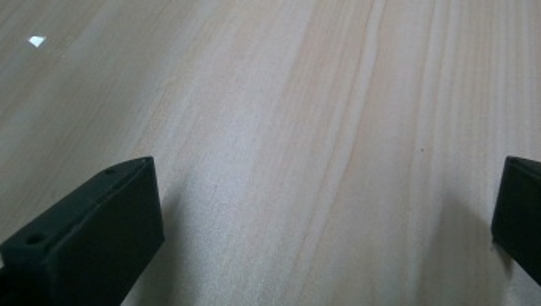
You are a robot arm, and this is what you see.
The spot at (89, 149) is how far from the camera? 4.4 inches
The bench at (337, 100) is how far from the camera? 4.6 inches
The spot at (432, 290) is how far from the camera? 3.5 inches
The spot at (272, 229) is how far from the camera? 3.9 inches
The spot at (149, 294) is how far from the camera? 3.7 inches
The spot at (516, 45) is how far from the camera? 4.9 inches
